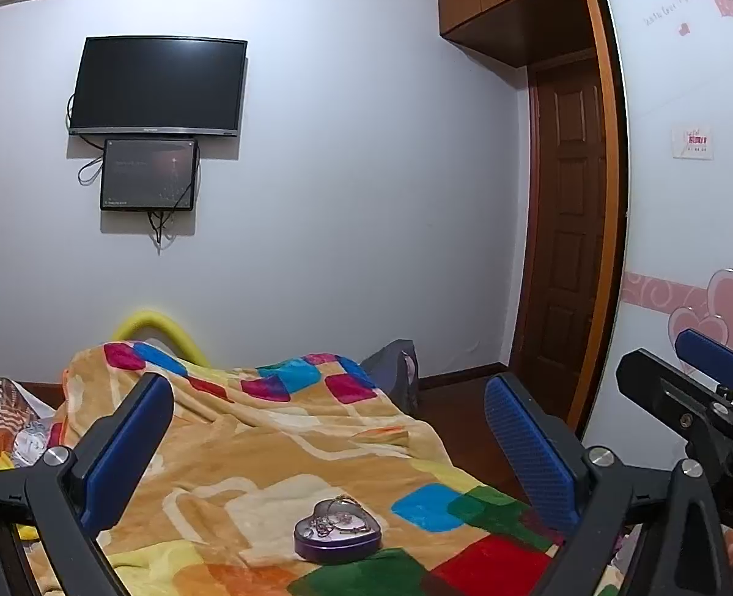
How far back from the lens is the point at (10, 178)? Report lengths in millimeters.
It's about 955 millimeters away.

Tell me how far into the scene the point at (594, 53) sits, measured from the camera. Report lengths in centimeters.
About 145 centimeters.

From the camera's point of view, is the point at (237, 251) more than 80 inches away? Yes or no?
No.

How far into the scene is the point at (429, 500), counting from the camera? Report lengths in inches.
The camera is 19 inches from the point at (429, 500).

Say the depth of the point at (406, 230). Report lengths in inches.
About 73 inches from the camera.

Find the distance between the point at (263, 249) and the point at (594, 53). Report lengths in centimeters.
Straight line: 204 centimeters.

